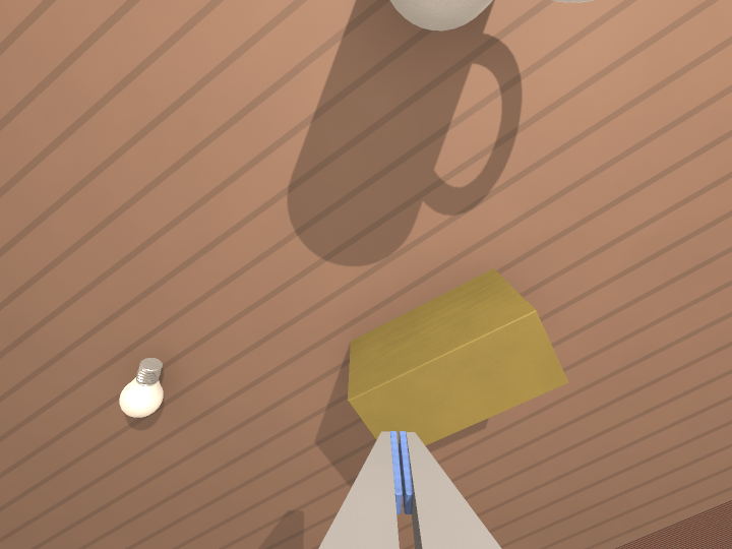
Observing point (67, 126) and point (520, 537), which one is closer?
point (67, 126)

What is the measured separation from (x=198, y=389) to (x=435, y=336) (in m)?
0.18

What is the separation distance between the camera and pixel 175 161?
219 millimetres

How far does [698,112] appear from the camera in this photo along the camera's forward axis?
0.21m

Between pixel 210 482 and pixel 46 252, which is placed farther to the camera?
pixel 210 482

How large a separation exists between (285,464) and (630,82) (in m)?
0.35

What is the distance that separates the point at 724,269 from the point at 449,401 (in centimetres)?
21.1

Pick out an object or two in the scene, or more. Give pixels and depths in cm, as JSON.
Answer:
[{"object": "block", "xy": [452, 362], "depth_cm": 19.5}, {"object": "bulb", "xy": [143, 390], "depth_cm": 25.0}]

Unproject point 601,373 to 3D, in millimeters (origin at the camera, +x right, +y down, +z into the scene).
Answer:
(175, 74, 275)

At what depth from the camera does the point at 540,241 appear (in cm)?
23.9

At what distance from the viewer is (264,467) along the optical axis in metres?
0.30

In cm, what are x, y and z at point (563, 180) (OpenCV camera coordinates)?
(12.1, -5.7, 22.6)

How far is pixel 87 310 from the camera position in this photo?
0.827ft

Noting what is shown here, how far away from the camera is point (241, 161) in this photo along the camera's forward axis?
0.22 m

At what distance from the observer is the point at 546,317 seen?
10.17 inches

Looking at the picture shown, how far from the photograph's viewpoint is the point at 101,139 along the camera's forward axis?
21.5 centimetres

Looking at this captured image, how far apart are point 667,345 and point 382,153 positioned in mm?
246

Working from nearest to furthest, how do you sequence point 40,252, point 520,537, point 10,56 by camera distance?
point 10,56 < point 40,252 < point 520,537
